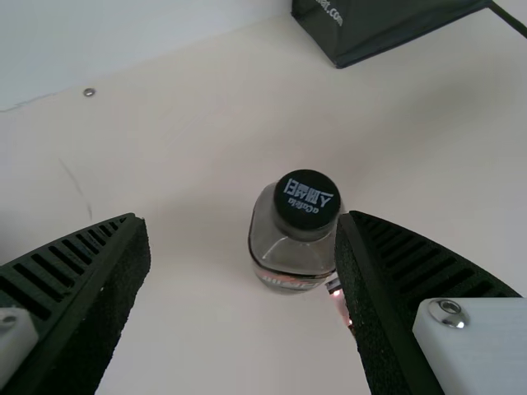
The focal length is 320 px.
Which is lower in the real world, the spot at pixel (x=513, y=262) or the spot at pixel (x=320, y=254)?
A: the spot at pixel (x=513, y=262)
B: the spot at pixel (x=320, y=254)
A: the spot at pixel (x=513, y=262)
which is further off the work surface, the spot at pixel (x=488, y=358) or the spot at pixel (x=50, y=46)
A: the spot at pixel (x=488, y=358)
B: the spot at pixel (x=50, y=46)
A: the spot at pixel (x=488, y=358)
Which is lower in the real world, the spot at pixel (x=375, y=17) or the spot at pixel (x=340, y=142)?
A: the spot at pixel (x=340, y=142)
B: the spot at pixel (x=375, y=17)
A: the spot at pixel (x=340, y=142)
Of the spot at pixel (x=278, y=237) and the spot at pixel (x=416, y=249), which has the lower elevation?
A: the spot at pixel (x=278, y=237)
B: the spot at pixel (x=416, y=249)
A: the spot at pixel (x=278, y=237)
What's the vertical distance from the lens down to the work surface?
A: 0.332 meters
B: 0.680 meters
A: 0.332 meters
